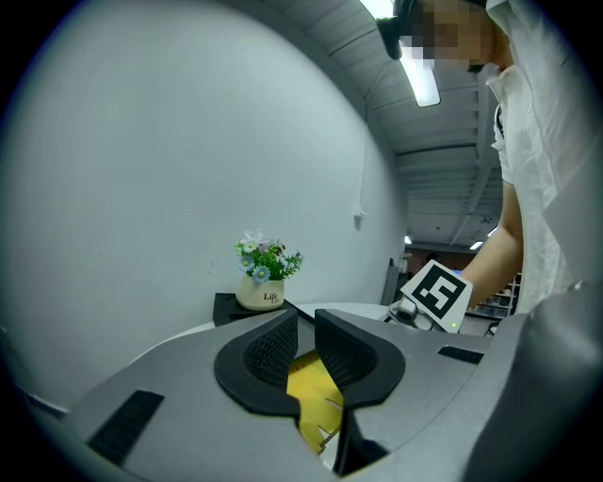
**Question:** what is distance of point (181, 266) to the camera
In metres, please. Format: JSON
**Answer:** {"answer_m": 0.313}

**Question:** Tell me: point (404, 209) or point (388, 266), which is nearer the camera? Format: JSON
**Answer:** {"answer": "point (388, 266)"}

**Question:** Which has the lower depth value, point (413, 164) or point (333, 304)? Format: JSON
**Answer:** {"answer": "point (333, 304)"}

